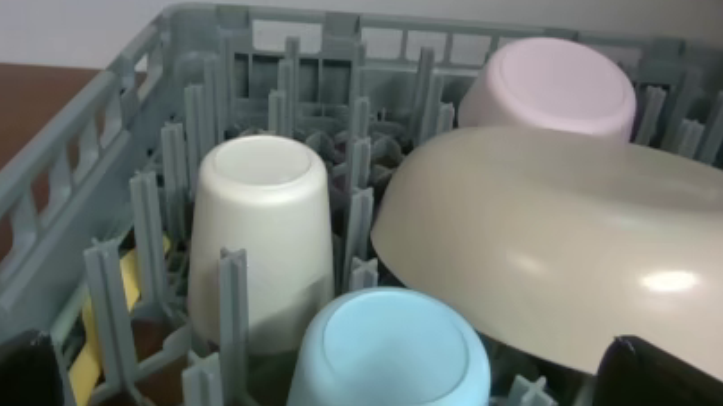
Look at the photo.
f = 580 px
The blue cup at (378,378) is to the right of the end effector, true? Yes
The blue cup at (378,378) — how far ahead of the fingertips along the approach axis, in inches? Roughly 2.0 in
